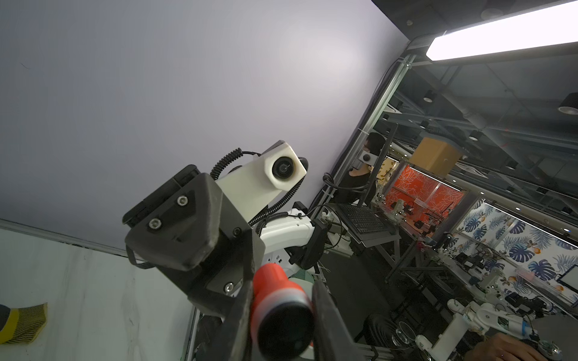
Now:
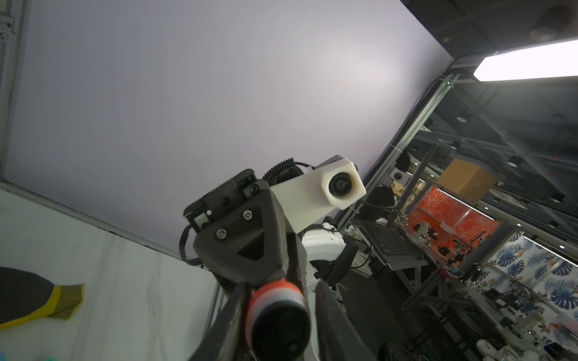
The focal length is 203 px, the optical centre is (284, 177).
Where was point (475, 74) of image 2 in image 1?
[427, 54]
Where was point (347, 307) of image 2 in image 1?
[331, 288]
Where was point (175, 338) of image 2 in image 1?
[156, 343]
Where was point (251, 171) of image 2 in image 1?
[193, 166]
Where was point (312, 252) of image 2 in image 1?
[282, 240]
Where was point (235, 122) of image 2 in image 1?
[200, 117]
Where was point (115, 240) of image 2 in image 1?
[80, 253]
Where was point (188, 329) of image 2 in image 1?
[170, 332]
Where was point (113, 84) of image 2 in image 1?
[56, 84]
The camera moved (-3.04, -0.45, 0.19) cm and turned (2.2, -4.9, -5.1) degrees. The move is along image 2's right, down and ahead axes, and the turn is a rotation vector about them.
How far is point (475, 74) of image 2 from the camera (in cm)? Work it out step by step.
Match in image 1: (427, 54)
Lens distortion: small, but non-square pixels can throw off triangulation
Estimated depth: about 50.3 cm
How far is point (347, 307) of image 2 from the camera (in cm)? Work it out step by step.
Match in image 1: (331, 288)
Lens distortion: small, but non-square pixels can throw off triangulation
Estimated depth: about 222.0 cm
